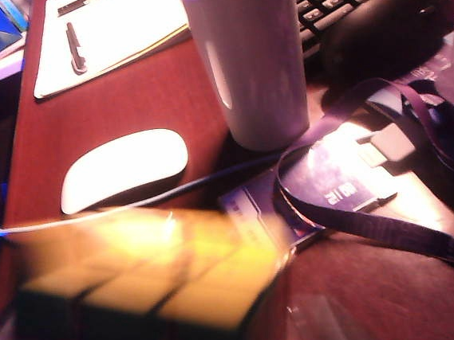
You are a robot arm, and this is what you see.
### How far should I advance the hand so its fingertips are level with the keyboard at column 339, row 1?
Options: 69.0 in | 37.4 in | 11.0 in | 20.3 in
11.0 in

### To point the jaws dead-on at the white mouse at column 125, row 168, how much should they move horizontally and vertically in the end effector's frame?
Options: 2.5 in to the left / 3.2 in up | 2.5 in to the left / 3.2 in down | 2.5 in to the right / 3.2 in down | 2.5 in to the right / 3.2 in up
2.5 in to the left / 3.2 in down

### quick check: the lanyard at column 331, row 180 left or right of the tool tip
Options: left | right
right

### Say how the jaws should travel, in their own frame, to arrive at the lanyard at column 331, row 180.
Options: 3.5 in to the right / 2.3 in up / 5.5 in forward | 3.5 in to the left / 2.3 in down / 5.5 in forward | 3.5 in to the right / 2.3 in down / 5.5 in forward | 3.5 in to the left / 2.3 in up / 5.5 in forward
3.5 in to the right / 2.3 in down / 5.5 in forward

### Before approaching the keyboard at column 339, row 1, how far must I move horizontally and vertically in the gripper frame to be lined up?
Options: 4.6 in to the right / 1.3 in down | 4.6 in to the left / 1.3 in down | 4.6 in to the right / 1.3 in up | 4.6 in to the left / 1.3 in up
4.6 in to the right / 1.3 in up

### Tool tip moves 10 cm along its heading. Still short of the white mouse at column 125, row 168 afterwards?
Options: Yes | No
Yes

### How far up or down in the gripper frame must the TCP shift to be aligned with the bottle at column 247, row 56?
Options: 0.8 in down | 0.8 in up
0.8 in up

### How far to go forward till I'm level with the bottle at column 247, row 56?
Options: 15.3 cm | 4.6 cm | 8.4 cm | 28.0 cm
15.3 cm

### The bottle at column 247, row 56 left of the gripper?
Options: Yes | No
No

